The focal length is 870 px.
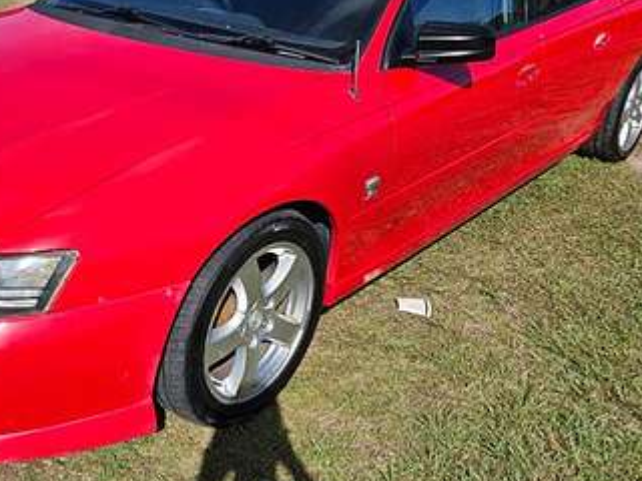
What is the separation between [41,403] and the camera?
214 centimetres

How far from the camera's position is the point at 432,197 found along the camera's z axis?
337cm

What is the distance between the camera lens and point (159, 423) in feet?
8.12

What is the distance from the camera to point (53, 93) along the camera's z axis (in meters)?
2.59

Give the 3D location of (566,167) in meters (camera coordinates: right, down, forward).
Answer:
(1.45, -0.44, 5.37)

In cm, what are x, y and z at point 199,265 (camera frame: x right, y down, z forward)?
(-32, 7, 230)

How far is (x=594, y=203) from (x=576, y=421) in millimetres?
2109

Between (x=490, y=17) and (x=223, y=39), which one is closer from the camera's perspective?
(x=223, y=39)

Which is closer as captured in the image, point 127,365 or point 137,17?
point 127,365

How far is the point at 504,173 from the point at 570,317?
2.30ft

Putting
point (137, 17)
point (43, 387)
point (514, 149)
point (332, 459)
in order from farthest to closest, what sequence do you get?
point (514, 149), point (137, 17), point (332, 459), point (43, 387)

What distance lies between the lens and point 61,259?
2.05 metres

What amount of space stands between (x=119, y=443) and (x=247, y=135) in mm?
1005

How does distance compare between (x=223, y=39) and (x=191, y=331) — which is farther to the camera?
(x=223, y=39)

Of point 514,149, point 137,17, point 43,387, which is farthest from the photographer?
point 514,149

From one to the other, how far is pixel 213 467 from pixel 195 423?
0.46 ft

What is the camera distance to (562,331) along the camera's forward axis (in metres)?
3.52

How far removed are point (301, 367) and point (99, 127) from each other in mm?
1176

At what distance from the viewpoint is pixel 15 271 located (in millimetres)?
2021

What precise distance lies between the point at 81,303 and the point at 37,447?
0.43 metres

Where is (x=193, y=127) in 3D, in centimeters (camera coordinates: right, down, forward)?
(-36, -32, 244)

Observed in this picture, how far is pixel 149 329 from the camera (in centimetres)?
224

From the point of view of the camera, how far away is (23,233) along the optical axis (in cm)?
203
